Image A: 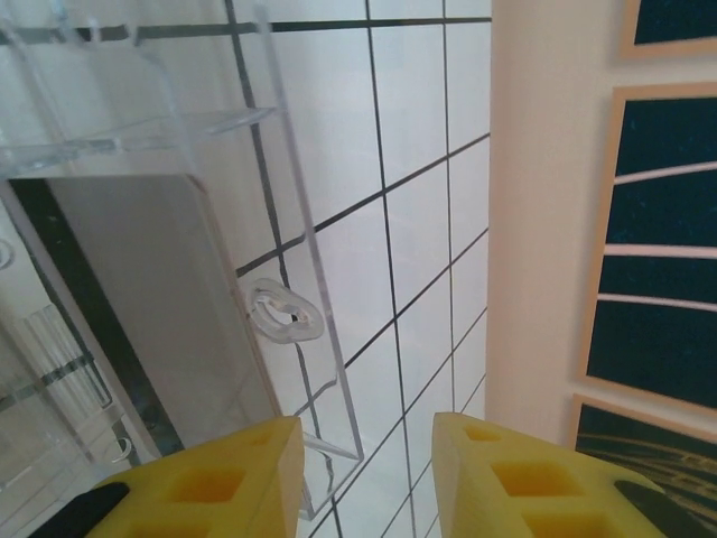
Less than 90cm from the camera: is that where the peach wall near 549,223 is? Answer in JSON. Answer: {"value": true}
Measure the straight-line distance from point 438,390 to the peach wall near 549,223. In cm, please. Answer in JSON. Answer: {"value_cm": 20.9}
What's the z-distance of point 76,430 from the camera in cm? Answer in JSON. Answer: {"value_cm": 15.6}
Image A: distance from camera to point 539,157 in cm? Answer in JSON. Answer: {"value_cm": 44.0}
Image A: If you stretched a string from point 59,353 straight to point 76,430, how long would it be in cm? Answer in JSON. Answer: {"value_cm": 3.0}
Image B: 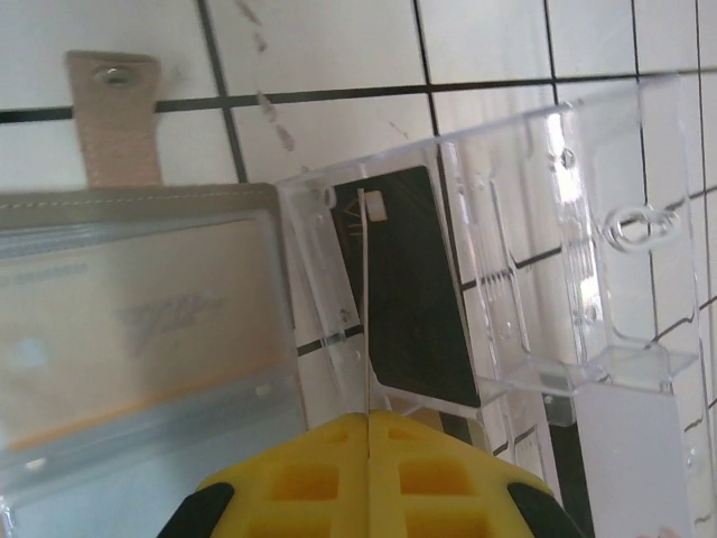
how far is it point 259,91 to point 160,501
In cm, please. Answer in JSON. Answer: {"value_cm": 14.9}
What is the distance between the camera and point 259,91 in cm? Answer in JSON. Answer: {"value_cm": 16.6}
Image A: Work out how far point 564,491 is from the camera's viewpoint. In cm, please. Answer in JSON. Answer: {"value_cm": 6.5}
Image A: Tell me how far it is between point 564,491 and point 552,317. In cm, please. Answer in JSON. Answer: {"value_cm": 48.3}
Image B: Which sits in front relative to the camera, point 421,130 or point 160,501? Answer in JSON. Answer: {"value": "point 160,501"}
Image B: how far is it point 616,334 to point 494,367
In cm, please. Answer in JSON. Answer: {"value_cm": 12.9}
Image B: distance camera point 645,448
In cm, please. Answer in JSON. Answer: {"value_cm": 17.1}
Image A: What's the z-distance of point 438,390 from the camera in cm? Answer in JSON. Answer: {"value_cm": 44.0}
